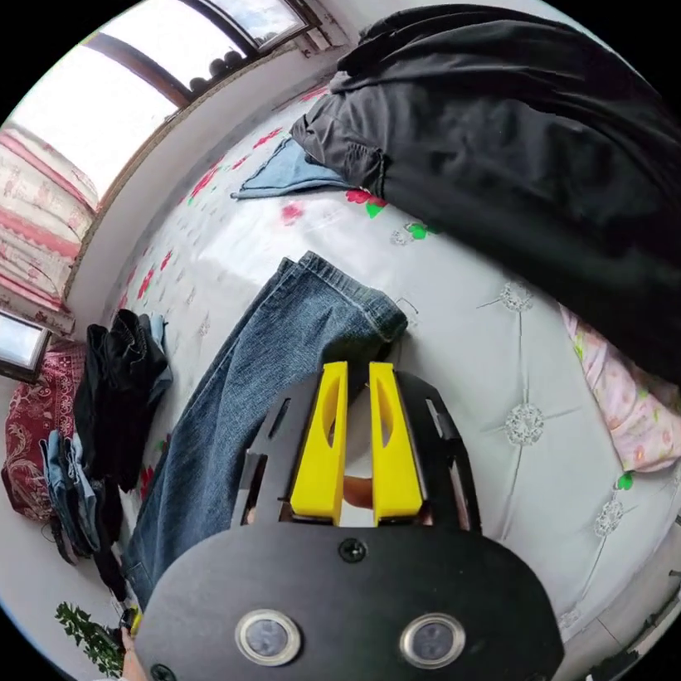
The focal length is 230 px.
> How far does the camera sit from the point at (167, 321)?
Estimated at 19.2 inches.
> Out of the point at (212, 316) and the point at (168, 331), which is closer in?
I'd say the point at (212, 316).
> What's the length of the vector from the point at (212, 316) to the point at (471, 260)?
It comes to 15.8 inches.
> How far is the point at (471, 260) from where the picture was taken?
I'd say 8.5 inches.
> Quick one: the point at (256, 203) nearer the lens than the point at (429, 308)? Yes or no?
No
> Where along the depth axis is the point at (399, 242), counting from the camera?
It's roughly 10.3 inches from the lens.
